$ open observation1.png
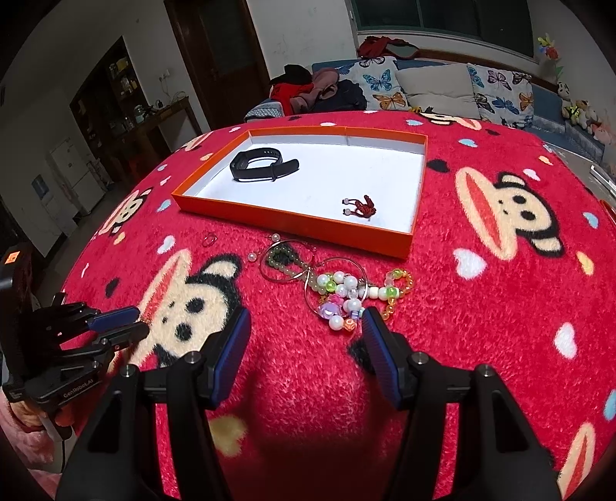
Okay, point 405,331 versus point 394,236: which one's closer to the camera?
Point 405,331

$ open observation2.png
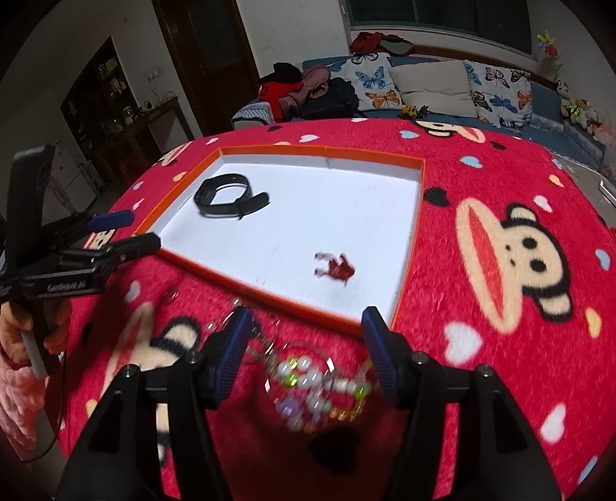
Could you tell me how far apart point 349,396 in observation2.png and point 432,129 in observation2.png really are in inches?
15.7 inches

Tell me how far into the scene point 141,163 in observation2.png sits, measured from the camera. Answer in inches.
66.9 inches

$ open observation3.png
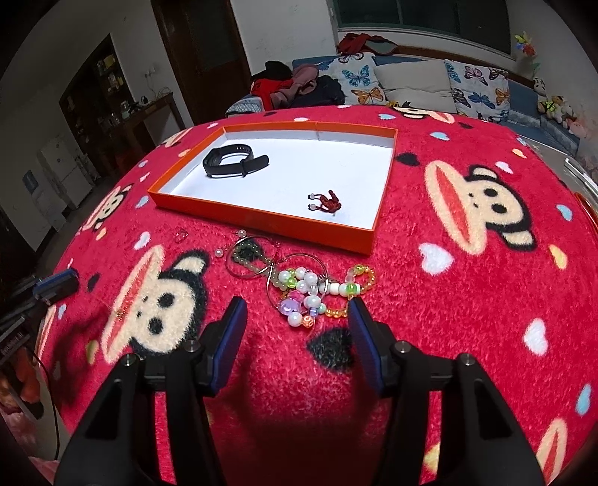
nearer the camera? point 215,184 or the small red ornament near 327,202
The small red ornament near 327,202

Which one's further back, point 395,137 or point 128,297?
Point 395,137

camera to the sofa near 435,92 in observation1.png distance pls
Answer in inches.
47.2 inches

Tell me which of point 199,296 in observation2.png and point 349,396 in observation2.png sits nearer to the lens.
Point 349,396 in observation2.png

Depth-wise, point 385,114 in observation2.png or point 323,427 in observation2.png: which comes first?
Point 323,427 in observation2.png

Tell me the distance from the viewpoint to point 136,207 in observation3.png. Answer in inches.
12.5 inches

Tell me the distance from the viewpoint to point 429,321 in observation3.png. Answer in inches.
5.3 inches

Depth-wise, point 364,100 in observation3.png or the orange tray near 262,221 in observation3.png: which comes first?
The orange tray near 262,221 in observation3.png

